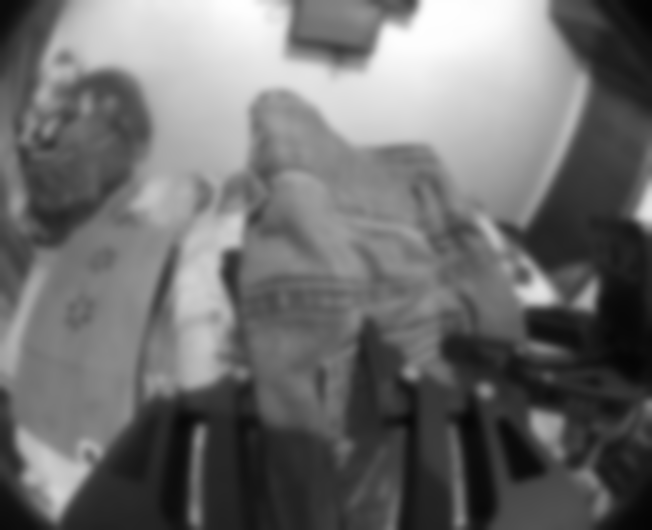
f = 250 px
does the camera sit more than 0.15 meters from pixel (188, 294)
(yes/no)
yes
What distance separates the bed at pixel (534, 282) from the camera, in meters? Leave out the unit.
0.48
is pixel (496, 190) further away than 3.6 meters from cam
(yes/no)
no
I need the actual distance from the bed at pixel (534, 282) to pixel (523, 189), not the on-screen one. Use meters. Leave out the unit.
1.85
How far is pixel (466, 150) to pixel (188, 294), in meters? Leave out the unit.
1.74
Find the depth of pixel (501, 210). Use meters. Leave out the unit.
1.81
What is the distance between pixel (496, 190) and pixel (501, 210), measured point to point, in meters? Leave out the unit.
0.28
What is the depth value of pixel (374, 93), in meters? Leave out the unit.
1.08
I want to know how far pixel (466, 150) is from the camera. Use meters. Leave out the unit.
1.37
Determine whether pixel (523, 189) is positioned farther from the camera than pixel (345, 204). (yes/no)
yes
